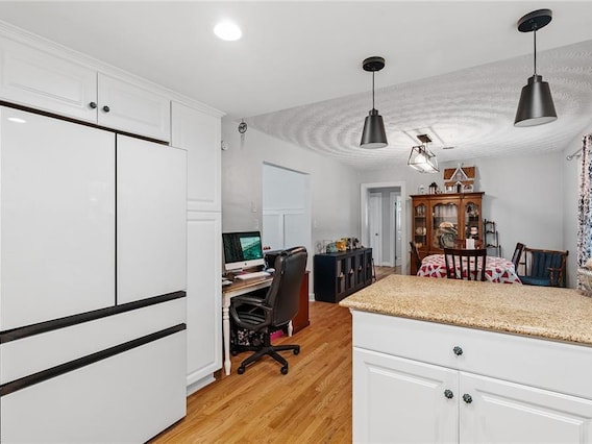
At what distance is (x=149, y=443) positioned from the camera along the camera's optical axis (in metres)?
1.87

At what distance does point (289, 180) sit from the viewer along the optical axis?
5481 mm

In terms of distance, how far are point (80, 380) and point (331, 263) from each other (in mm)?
3797

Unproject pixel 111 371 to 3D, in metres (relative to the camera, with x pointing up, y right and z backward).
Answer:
(-0.78, -0.97, -1.69)

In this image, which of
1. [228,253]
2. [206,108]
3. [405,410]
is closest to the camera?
[405,410]

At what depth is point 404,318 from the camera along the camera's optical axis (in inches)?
57.3

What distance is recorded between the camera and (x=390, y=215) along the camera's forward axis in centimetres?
870

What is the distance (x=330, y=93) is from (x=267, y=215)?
3.49 meters

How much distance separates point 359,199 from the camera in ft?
22.5

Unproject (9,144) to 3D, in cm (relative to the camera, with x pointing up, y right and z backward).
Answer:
(33, -120, -135)

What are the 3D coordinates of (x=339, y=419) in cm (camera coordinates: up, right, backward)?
(-130, 28, -211)

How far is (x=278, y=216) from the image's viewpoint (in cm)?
566

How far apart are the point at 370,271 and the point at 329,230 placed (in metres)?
1.31

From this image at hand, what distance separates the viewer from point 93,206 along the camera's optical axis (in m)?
1.65

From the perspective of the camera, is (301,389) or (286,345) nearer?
(301,389)

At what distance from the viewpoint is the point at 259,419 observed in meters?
2.11

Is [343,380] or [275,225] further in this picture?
[275,225]

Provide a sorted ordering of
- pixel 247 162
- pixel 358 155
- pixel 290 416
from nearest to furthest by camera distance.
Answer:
1. pixel 290 416
2. pixel 247 162
3. pixel 358 155

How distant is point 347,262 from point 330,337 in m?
1.90

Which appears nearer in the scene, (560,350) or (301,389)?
(560,350)

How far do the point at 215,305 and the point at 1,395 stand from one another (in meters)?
1.40

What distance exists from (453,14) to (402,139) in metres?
2.92

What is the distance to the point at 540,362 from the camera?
1192 mm
